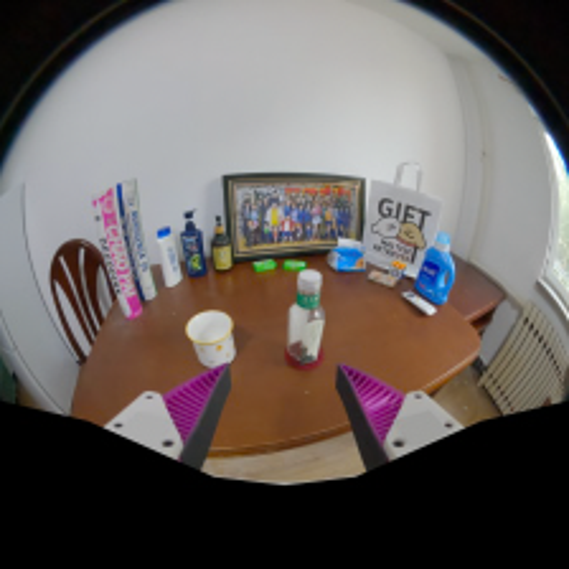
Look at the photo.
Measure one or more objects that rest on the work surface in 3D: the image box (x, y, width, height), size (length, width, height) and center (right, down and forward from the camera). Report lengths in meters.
clear glass bottle: [287, 269, 38, 97], [0.062, 0.037, 0.213], [0.037, 0.083, 0.394] m
white cup: [185, 310, 51, 58], [0.100, 0.094, 0.094], [-0.149, 0.121, 0.442] m

